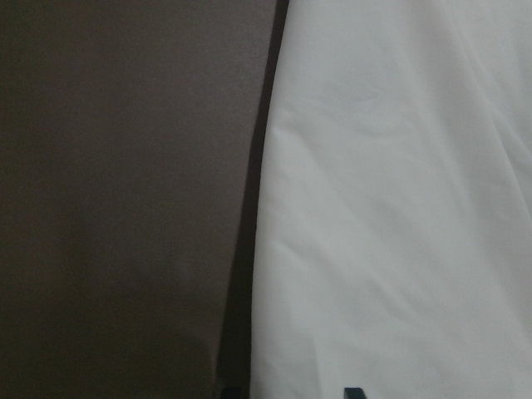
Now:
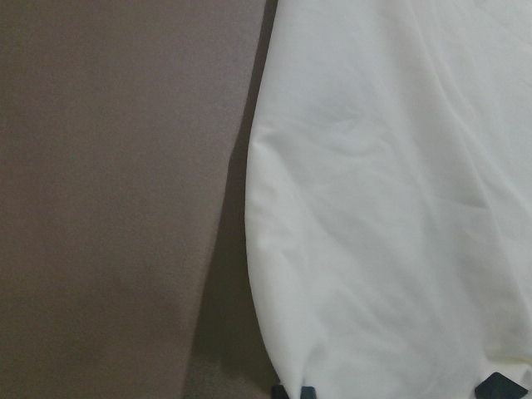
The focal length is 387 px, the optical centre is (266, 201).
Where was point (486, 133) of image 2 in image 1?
[513, 109]
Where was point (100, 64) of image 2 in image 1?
[111, 45]
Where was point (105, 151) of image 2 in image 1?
[119, 136]
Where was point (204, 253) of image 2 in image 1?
[224, 240]
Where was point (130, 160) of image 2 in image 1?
[146, 145]
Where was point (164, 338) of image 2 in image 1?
[186, 329]
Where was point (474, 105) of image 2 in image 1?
[499, 81]
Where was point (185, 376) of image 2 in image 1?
[210, 368]
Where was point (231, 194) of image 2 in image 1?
[250, 178]
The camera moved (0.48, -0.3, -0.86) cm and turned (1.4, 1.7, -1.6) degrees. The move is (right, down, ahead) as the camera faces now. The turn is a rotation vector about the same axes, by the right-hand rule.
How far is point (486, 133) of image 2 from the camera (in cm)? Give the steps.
In image 1: (513, 109)
Lens distortion: small
With the camera's turn undone = (513, 109) rotated by (-1.4, -1.7, 1.6) degrees = (498, 127)
Parallax in x = 498 - 486 = 12 px
Pixels from centre = 498 - 266 = 232 px
Depth = (focal length * move right - pixels from centre * move ahead) / parallax = (387 * 0.48 - 232 * (-0.86)) / 12 = (185.76 - (-199.52)) / 12 = 385.28 / 12 = 32.1 cm
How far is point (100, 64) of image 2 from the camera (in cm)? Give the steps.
In image 1: (111, 45)
Lens distortion: small
With the camera's turn undone = (111, 45) rotated by (-1.4, -1.7, 1.6) degrees = (103, 50)
Parallax in y = 50 - 64 = -14 px
Pixels from centre = 50 - 201 = -151 px
Depth = (focal length * move down - pixels from centre * move ahead) / parallax = (387 * (-0.3) - (-151) * (-0.86)) / (-14) = (-116.1 - 129.86) / (-14) = -245.96 / (-14) = 17.6 cm
